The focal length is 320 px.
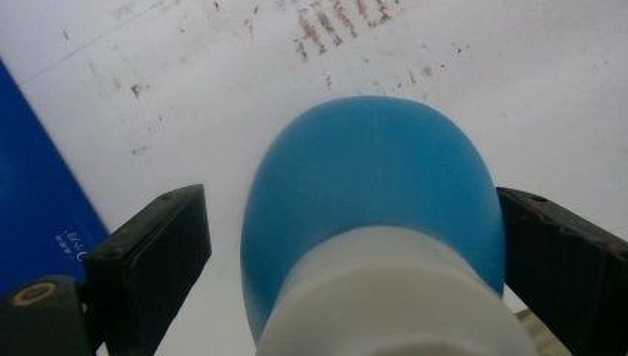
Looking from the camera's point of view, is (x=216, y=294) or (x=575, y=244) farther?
(x=216, y=294)

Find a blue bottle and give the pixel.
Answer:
[371, 193]

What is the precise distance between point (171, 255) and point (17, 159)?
0.19 meters

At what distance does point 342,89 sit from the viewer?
8.29 inches

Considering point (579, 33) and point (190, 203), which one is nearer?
point (190, 203)

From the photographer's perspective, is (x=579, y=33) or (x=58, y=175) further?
(x=58, y=175)

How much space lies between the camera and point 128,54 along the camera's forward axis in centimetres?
21.2

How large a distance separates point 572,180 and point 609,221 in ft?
0.13

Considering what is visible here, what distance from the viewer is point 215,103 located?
0.22 meters

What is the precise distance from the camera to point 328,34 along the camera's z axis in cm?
20.4

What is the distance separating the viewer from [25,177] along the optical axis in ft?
0.65

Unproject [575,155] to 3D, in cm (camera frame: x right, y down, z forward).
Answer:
(17.4, -1.6, 21.2)

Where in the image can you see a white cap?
[391, 297]

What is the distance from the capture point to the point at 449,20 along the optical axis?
0.20m

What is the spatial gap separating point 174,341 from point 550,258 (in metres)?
0.27

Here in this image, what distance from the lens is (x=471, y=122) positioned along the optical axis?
21.1 centimetres

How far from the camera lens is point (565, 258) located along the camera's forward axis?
0.236ft

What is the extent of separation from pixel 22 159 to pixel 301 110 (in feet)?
0.58

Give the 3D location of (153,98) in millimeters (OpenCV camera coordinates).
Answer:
(-109, -54, 217)
